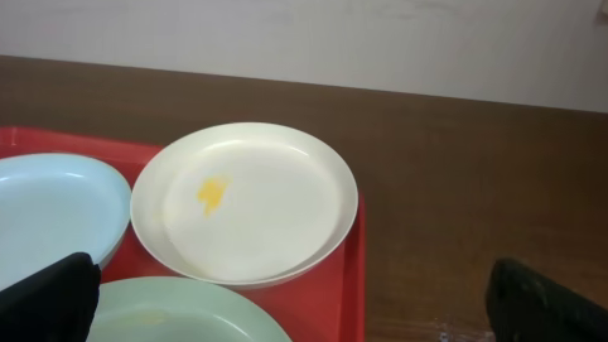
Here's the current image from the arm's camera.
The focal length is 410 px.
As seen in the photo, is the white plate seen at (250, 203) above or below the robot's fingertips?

In the photo, the white plate seen at (250, 203) is above the robot's fingertips.

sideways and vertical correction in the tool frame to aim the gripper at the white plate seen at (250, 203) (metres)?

In the end effector's frame, pointing the fingers straight at the white plate seen at (250, 203) calls for a shift of 0.036 m to the left and 0.138 m down.

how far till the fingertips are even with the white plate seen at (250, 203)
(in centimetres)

Depth-wise, along the approach, the white plate seen at (250, 203) lies in front of the fingers by 22.3 cm.

